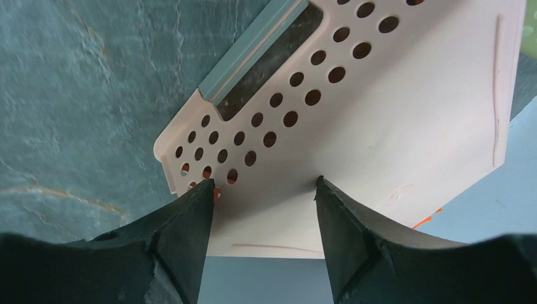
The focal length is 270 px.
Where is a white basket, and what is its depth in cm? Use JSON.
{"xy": [399, 134], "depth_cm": 14.5}
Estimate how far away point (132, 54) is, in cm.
14.2
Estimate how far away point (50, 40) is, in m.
0.124
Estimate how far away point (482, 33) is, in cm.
11.8
